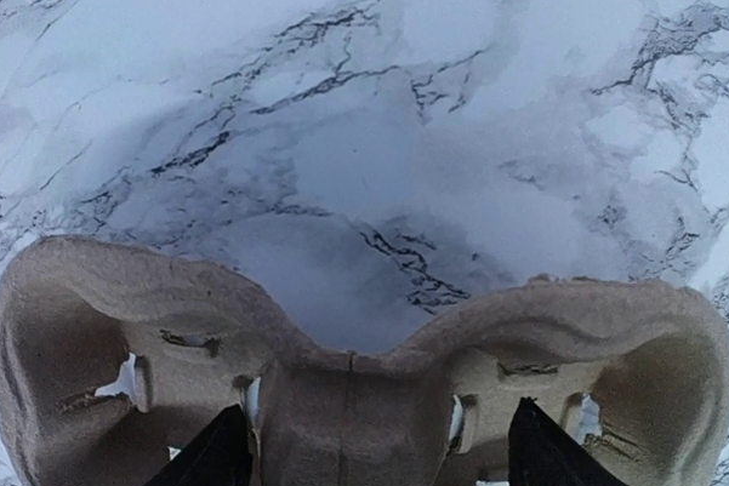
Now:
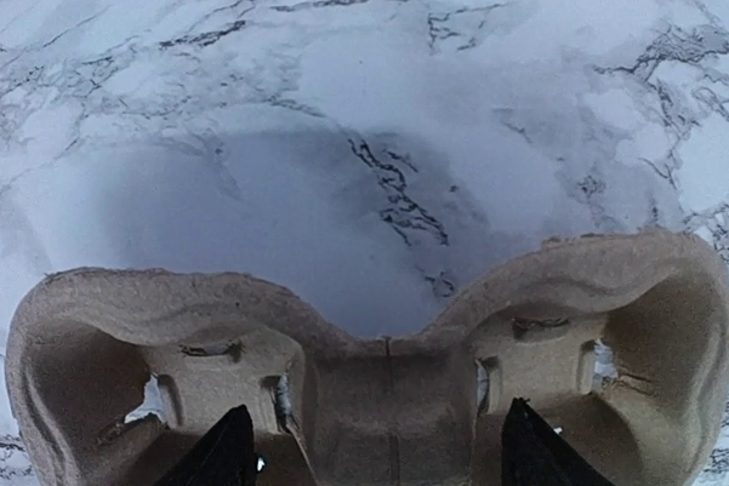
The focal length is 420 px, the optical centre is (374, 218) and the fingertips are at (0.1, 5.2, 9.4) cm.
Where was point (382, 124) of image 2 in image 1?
[390, 209]
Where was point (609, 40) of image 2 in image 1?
[599, 56]
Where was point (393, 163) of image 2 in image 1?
[410, 245]
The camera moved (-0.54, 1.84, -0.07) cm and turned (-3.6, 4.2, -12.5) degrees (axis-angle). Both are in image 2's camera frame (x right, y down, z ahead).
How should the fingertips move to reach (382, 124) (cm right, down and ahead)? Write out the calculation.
Match in image 1: (390, 209)
Lens distortion: small
With the camera's turn undone = (390, 209) rotated by (3.6, -4.2, 12.5) degrees = (364, 183)
Shift in y = 183 - 124 = 59 px
Pixels from centre = 183 - 218 = -35 px
Depth = (focal length * move down - pixels from centre * move ahead) / shift = (420 * 1.84 - (-35) * (-0.07)) / 59 = (772.8 - 2.45) / 59 = 770.35 / 59 = 13.1 cm
Right of the camera = (x - centre x) * depth / focal length = (382 - 374) * 13.1 / 420 = 0.2 cm
Down from the camera = (y - centre y) * depth / focal length = (124 - 218) * 13.1 / 420 = -2.9 cm
Offset = (right, down, depth) - fingertips = (0.2, -2.9, 13.1) - (0.1, 5.2, 9.4) = (0.1, -8.1, 3.7) cm
Between the fingers? no
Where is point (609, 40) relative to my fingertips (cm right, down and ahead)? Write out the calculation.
Match in image 1: (599, 56)
Lens distortion: too large to triangulate
Depth: about 12.9 cm
Right of the camera: about 8.7 cm
Down from the camera: about -6.6 cm
Offset = (right, down, depth) - fingertips = (8.7, -6.6, 12.9) - (0.1, 5.2, 9.4) = (8.6, -11.8, 3.5) cm
Between the fingers? no
